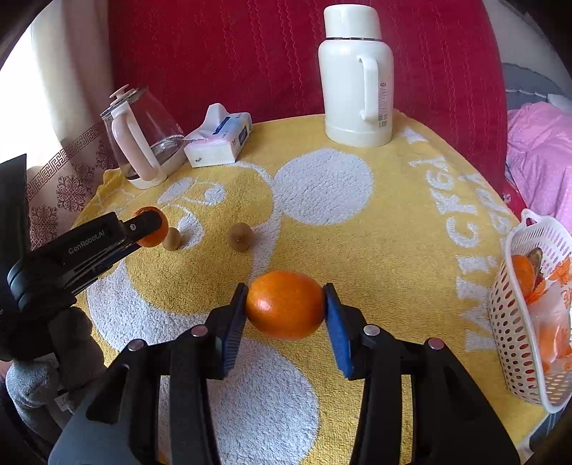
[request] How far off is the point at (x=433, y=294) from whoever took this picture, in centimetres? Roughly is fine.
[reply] The depth is 16 cm.
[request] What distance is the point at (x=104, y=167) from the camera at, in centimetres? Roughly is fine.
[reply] Depth: 60 cm.
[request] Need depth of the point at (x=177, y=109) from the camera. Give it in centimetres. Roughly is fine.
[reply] 67 cm or so.
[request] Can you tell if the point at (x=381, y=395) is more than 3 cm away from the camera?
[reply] yes
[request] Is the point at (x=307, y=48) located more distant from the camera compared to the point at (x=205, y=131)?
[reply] yes
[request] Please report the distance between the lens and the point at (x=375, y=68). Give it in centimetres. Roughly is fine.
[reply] Estimated at 20 cm.
